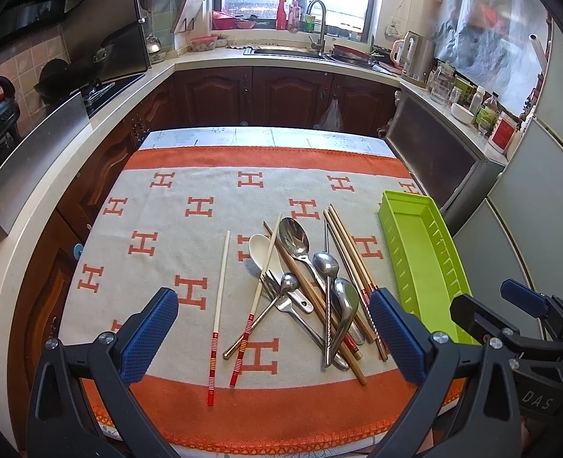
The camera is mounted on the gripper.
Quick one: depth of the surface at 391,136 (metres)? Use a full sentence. The distance between the lens and the surface at 391,136 is 1.022 metres.
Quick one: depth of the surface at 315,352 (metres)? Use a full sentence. The distance between the lens and the surface at 315,352 is 0.243 metres.
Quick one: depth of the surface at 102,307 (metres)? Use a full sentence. The distance between the lens and the surface at 102,307 is 0.235 metres.
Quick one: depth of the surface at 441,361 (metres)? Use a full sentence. The distance between the lens and the surface at 441,361 is 0.053 metres.
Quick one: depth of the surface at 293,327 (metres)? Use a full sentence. The distance between the lens and the surface at 293,327 is 0.261 metres.
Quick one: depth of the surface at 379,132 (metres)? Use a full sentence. The distance between the lens and the surface at 379,132 is 1.090 metres.
